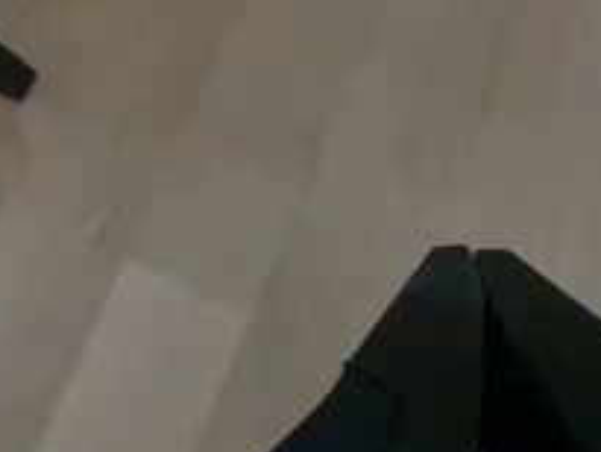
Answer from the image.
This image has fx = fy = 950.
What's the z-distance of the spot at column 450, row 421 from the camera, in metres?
0.068 metres.
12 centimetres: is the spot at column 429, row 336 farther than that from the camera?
No.
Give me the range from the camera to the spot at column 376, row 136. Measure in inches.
11.6 inches.
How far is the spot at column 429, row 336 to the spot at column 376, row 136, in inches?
8.5 inches.
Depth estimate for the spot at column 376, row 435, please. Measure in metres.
0.066 metres.
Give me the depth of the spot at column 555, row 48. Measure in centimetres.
29.2 centimetres.
